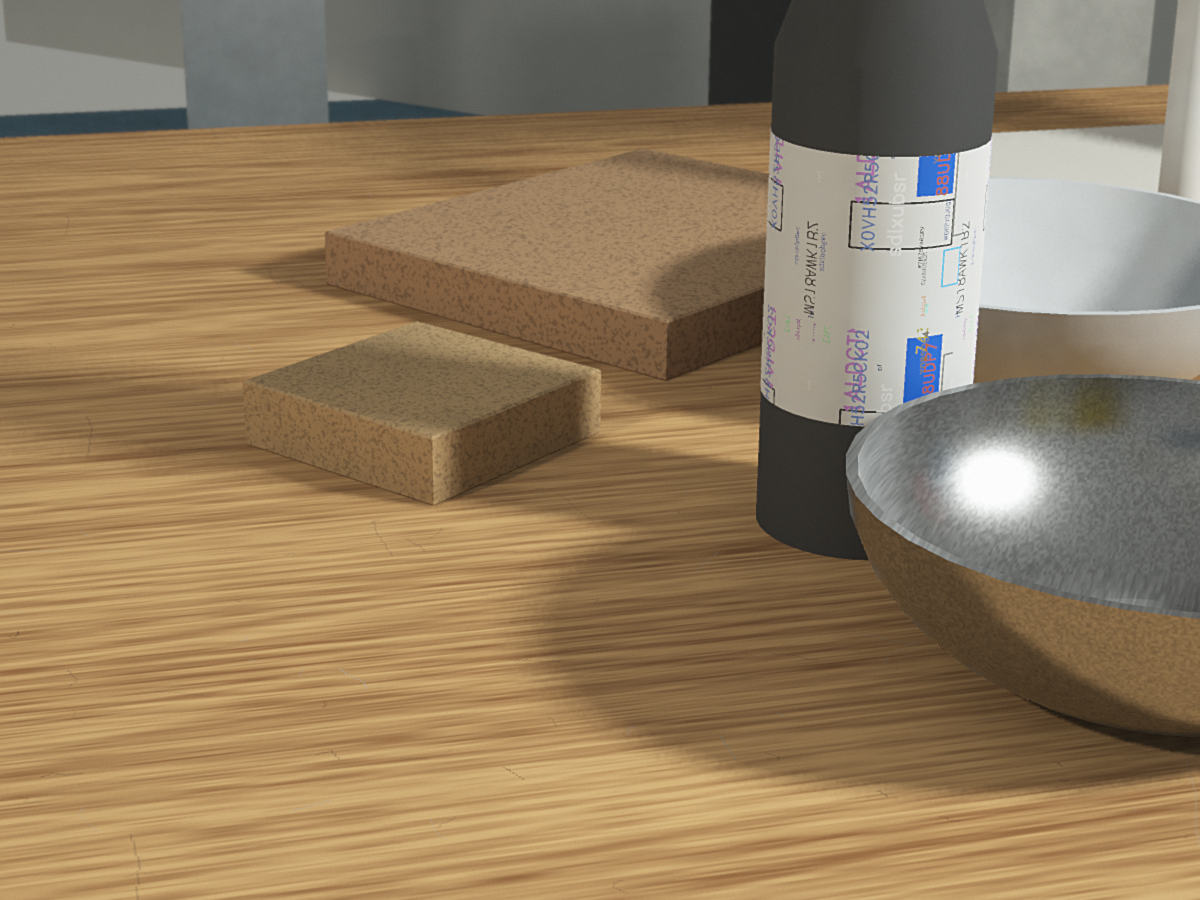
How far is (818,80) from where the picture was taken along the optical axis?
55.0 cm

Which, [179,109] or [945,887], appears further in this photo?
[179,109]

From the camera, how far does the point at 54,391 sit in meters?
0.715

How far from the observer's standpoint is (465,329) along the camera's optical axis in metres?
0.783

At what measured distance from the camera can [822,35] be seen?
548 millimetres

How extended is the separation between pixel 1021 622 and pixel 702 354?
297 mm

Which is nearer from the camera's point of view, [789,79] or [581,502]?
[789,79]

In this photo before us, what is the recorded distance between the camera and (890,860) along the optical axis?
1.462ft

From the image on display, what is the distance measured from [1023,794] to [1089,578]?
0.112 m

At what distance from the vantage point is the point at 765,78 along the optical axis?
2911 millimetres

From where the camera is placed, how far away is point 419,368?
26.50 inches

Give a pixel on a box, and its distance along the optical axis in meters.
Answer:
(422, 410), 0.637 meters

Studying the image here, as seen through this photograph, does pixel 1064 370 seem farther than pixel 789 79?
Yes

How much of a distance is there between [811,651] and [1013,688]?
0.215 feet

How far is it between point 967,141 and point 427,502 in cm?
19.0

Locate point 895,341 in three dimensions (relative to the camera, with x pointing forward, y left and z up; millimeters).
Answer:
(567, -80, 29)

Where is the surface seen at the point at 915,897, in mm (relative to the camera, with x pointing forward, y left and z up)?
(433, -65, -92)

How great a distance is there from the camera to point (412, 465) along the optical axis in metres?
0.624
